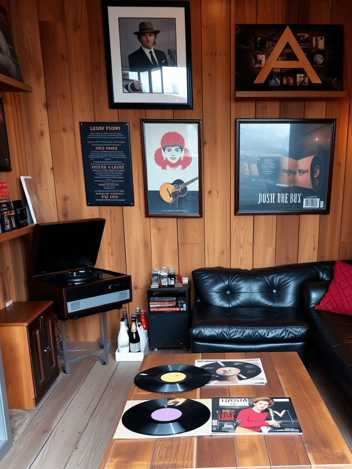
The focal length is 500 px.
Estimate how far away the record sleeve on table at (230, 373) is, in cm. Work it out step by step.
Edges: (194, 365), (261, 363)
Physical span ~ 34.2 cm
Span in pixels = sqrt((261 - 194)**2 + (365 - 363)**2) = 67 px
Depth = focal length * physical span / span in pixels = 500 * 34.2 / 67 = 255.2 cm
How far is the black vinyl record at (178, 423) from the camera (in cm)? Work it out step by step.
Edges: (121, 418), (210, 415)
Physical span ~ 37.3 cm
Span in pixels = sqrt((210 - 121)**2 + (418 - 415)**2) = 89 px
Depth = focal length * physical span / span in pixels = 500 * 37.3 / 89 = 209.6 cm
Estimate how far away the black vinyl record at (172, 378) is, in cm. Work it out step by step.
Edges: (134, 378), (210, 378)
Physical span ~ 37.6 cm
Span in pixels = 210 - 134 = 76 px
Depth = focal length * physical span / span in pixels = 500 * 37.6 / 76 = 247.4 cm
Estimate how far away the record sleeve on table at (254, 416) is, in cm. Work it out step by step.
Edges: (211, 415), (296, 415)
Physical span ~ 35.6 cm
Span in pixels = 296 - 211 = 85 px
Depth = focal length * physical span / span in pixels = 500 * 35.6 / 85 = 209.4 cm
